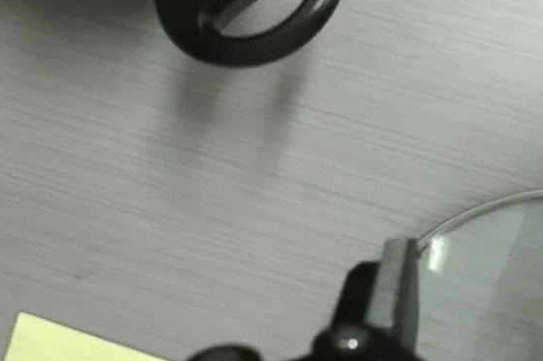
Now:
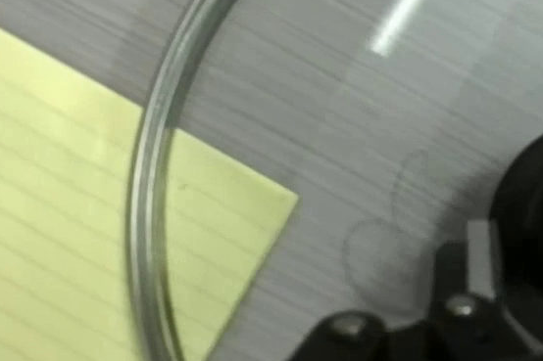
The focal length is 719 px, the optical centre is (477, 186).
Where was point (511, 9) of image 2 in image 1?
[492, 314]
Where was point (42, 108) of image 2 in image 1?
out of view
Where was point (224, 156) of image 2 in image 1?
out of view
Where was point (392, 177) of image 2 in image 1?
out of view
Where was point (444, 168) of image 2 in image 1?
out of view
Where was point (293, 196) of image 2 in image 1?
out of view
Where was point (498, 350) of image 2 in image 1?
on the gripper
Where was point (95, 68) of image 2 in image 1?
out of view
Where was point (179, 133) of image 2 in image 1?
out of view
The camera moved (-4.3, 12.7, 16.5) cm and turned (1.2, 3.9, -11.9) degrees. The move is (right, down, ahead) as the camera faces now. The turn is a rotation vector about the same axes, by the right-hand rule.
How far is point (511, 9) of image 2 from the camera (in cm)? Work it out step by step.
Same point in image 1: (492, 314)
Lens distortion: small
Corrected for the turn = (492, 314) rotated by (-1.2, -3.9, 11.9) degrees = (415, 325)
Disparity in y = 325 - 9 = 316 px
Pixels from centre = 325 - 186 = 139 px
Depth = (focal length * move down - pixels from centre * move ahead) / disparity = (719 * 12.7 - 139 * 16.5) / 316 = (9131.3 - 2293.5) / 316 = 6837.8 / 316 = 21.6 cm
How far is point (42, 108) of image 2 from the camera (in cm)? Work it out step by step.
Same point in image 1: out of view, so can't triangulate
Depth by eye ~ 21.1 cm
